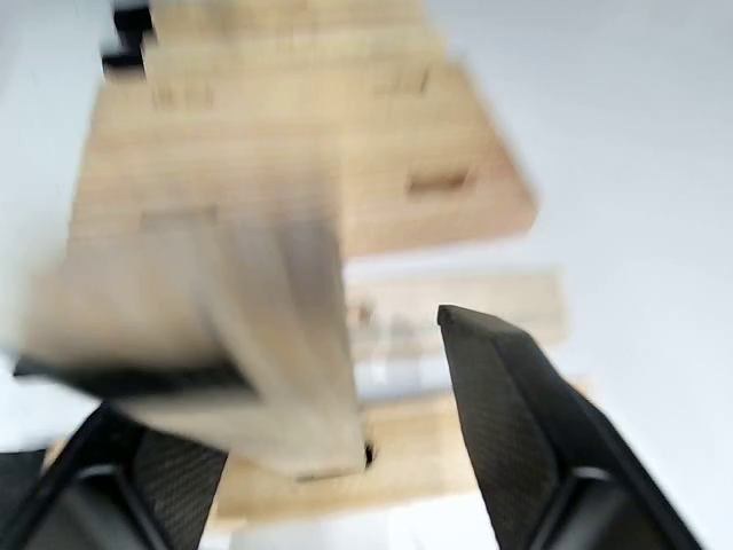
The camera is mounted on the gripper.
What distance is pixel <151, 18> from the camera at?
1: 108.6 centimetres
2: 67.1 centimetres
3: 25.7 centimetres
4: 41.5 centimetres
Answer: 3
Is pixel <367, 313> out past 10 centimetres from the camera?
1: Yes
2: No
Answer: 1
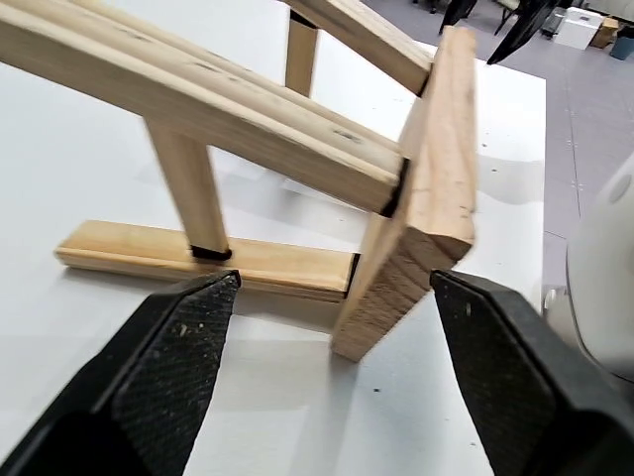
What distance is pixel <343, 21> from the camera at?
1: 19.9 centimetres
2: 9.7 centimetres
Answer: 1
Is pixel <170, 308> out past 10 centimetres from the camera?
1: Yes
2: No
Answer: 2
